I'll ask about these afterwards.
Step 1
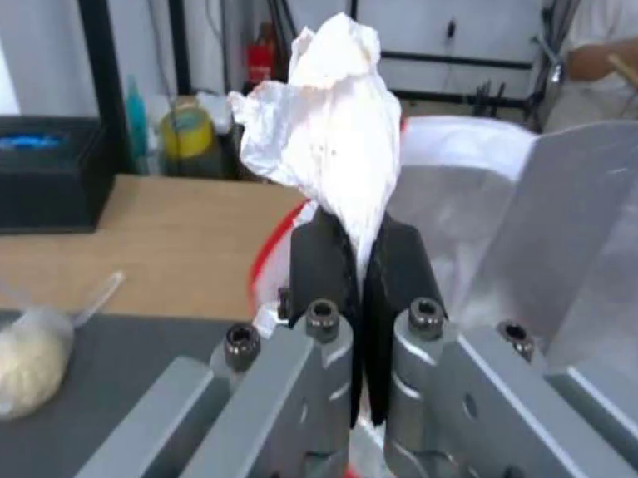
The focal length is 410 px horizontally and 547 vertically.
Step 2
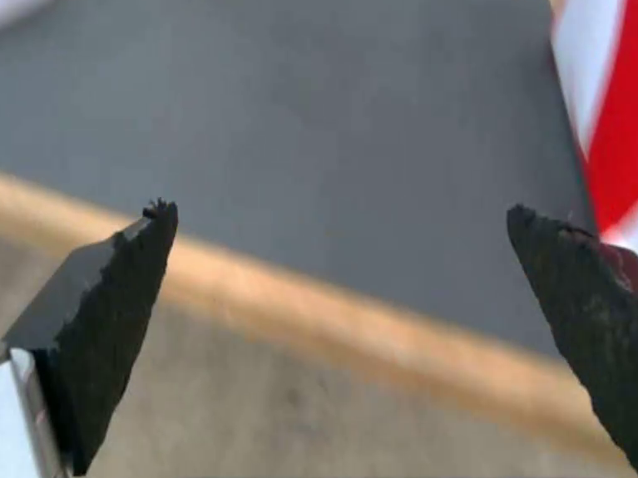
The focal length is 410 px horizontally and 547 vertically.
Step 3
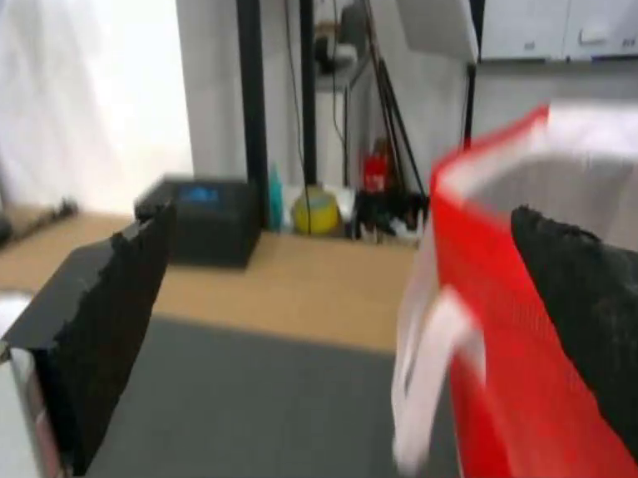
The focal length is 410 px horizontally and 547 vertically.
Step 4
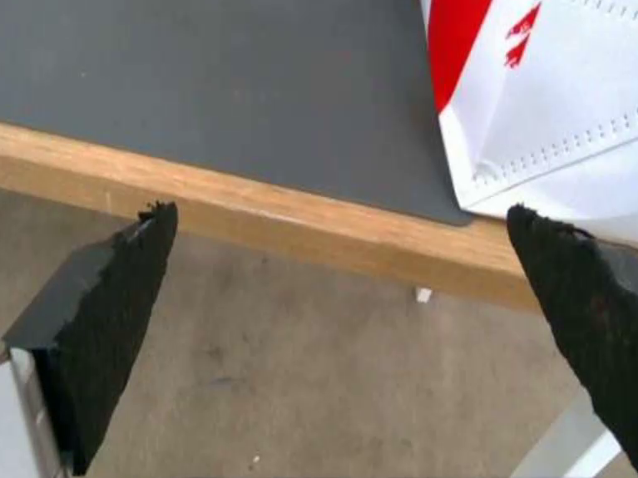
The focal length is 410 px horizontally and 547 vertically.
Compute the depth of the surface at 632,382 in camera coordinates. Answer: Approx. 84 mm
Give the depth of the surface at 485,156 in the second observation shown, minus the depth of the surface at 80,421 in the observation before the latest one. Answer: 215 mm
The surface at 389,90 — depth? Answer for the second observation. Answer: Approx. 331 mm
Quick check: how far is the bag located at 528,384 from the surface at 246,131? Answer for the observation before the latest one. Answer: Approx. 864 mm
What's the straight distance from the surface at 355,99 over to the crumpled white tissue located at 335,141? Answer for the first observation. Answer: Approx. 11 mm
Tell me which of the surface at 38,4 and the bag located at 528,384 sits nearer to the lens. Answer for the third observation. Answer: The bag located at 528,384
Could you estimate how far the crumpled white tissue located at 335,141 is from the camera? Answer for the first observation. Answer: Approx. 119 mm
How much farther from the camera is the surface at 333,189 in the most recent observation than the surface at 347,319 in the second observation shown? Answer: 34 mm
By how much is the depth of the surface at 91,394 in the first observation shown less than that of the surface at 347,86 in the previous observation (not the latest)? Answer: 1618 mm
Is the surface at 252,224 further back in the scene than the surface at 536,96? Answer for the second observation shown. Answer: No
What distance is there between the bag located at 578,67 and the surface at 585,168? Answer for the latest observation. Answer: Approx. 46 mm
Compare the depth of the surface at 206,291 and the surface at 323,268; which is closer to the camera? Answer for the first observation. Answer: The surface at 323,268
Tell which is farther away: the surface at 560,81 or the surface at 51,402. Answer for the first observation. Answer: The surface at 560,81
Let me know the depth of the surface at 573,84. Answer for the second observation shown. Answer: Approx. 244 mm
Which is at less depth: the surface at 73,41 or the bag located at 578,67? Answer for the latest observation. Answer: The bag located at 578,67
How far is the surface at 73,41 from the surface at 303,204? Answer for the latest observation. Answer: Approx. 195 mm
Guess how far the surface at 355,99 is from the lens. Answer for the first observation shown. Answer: Approx. 118 mm
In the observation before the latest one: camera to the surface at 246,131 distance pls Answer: Approx. 953 mm
